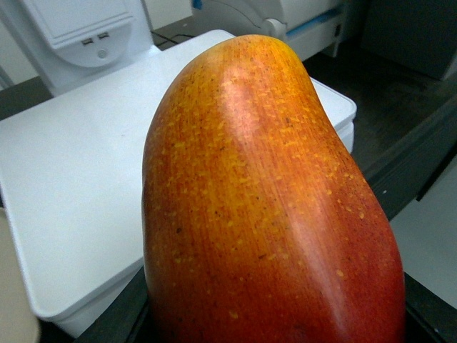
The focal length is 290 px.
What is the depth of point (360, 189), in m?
0.068
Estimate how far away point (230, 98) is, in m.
0.068
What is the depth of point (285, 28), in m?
0.406
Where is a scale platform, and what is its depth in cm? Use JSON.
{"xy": [72, 179], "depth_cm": 27.9}
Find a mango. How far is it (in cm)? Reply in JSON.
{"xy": [264, 207], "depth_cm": 5.9}
